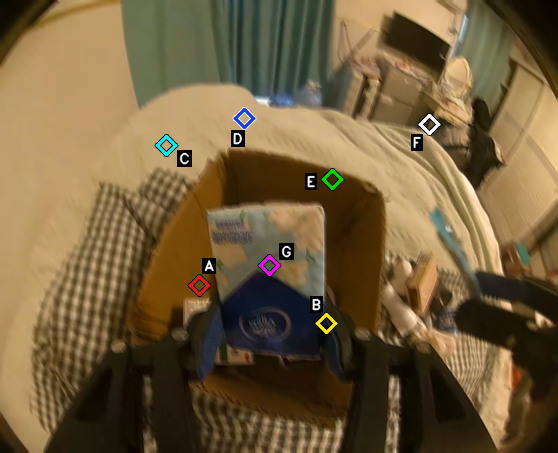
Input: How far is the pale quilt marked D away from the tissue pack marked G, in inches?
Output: 21.7 in.
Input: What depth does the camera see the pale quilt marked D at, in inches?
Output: 20.4 in.
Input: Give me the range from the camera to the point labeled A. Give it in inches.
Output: 11.7 in.
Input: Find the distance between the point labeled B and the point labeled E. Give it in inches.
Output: 8.4 in.
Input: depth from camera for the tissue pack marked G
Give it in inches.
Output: 3.4 in.
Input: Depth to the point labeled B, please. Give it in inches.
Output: 3.5 in.
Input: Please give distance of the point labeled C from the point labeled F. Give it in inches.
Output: 91.5 in.
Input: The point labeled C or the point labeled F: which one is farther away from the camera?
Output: The point labeled F.
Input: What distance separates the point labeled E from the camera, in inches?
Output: 10.3 in.
